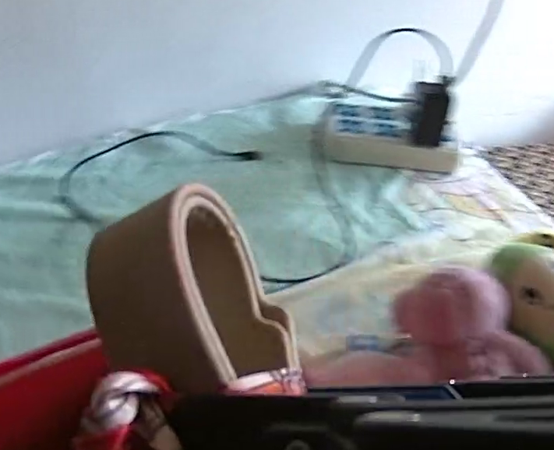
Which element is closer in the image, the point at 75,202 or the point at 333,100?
the point at 75,202

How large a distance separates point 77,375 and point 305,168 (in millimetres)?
405

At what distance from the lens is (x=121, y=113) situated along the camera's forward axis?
0.640 m

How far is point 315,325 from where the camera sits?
17.39 inches

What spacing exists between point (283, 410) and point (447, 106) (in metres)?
0.542

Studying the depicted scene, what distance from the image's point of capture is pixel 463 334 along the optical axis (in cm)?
30.8

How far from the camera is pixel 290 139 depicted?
2.187ft

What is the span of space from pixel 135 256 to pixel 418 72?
76.4 centimetres

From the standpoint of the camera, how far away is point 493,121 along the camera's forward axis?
3.164ft

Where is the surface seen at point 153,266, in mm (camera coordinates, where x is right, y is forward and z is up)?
(-27, 127, -9)

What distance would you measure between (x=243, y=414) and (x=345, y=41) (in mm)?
697

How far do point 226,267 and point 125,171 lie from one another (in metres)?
0.473

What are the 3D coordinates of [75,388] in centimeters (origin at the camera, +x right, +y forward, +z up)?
(-10.0, 26.5, -7.8)

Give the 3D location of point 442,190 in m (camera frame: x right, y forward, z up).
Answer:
(0.179, 0.616, 0.042)

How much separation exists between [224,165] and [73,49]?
20.6 cm

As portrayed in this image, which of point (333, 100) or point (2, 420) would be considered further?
point (333, 100)

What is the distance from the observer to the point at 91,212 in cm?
54.0

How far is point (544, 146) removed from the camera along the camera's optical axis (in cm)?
102.4

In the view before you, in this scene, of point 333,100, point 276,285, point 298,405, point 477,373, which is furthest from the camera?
point 333,100

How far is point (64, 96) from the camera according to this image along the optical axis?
592 mm

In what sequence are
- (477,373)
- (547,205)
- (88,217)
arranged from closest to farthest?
(477,373)
(88,217)
(547,205)

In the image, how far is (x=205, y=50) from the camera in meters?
0.646

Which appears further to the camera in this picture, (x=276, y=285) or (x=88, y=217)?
(x=88, y=217)
